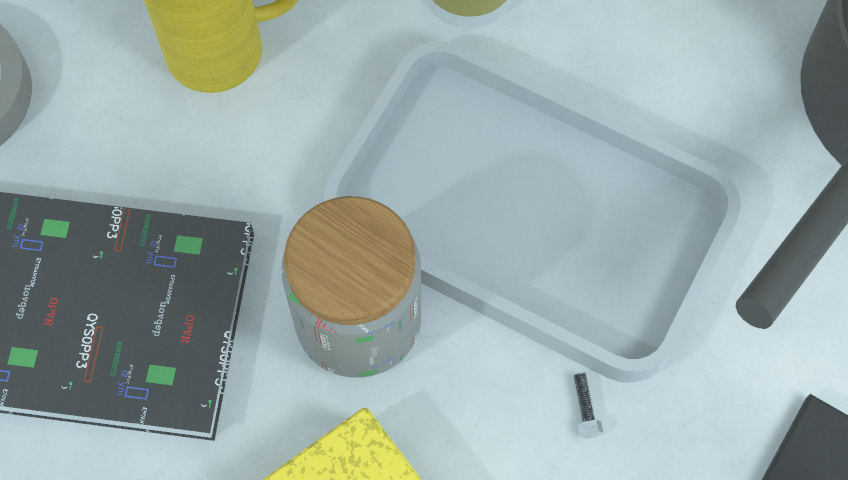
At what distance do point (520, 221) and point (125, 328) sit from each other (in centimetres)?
25.2

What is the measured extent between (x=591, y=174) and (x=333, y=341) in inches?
8.62

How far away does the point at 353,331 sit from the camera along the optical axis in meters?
0.745

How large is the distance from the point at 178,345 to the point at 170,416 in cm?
4.3

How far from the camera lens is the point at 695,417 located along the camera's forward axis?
0.821 metres

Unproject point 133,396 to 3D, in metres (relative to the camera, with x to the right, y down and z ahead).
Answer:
(-0.171, 0.092, 0.805)

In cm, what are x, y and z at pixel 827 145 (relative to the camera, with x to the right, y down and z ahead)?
(26.0, -6.1, 88.3)

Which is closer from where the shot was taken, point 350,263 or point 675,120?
point 350,263

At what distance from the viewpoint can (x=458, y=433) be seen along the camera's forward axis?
817mm

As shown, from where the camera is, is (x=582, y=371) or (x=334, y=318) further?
(x=582, y=371)

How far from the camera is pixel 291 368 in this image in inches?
32.76

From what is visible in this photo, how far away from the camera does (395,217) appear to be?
2.461 ft

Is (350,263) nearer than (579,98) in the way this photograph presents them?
Yes

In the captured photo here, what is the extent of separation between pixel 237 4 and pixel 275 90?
87mm

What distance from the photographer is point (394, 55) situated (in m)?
0.913

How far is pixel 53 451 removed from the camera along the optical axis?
81.3 cm

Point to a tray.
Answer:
(542, 208)

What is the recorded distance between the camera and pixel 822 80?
2.810ft
